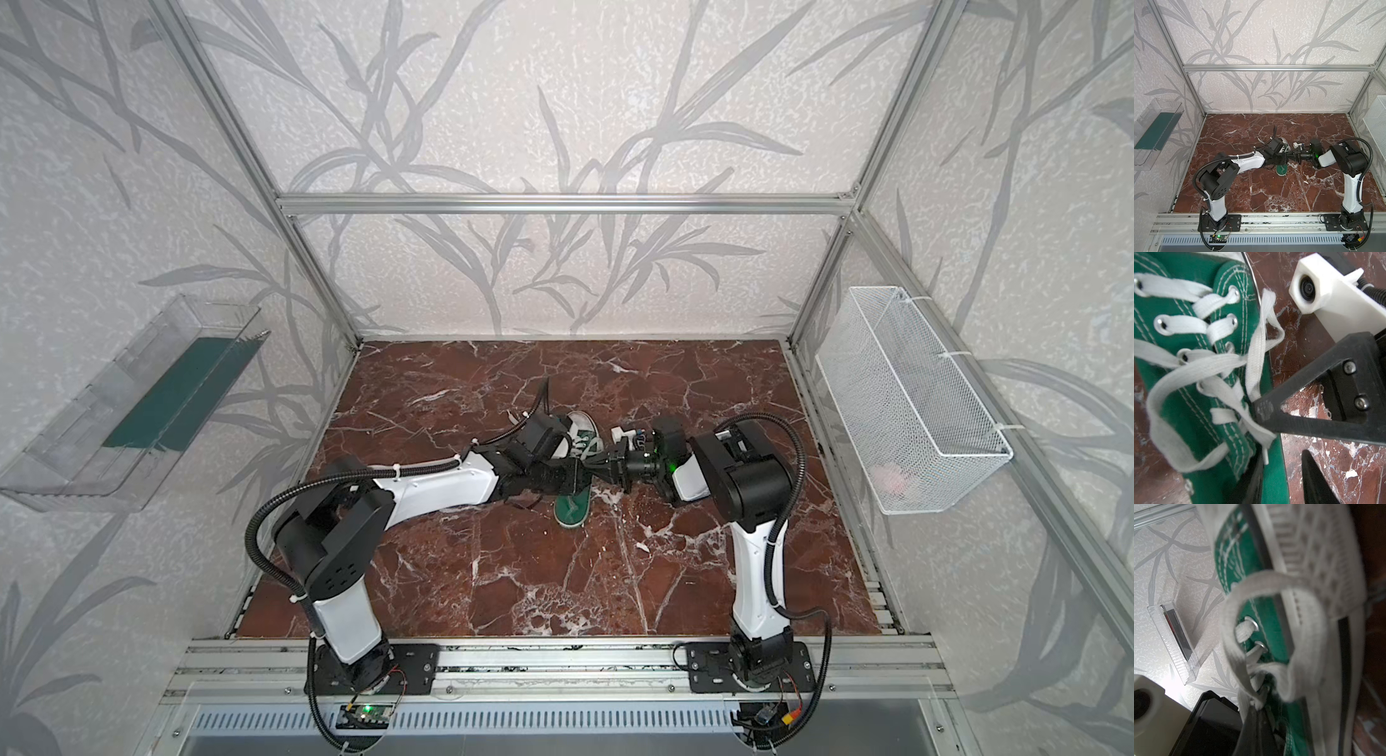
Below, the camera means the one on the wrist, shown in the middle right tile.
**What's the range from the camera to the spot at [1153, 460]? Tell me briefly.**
Looks like 11.2 cm.

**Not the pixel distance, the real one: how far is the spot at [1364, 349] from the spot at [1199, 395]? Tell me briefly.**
~10.0 cm

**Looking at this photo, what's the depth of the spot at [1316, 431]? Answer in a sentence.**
It's about 7.4 cm away.

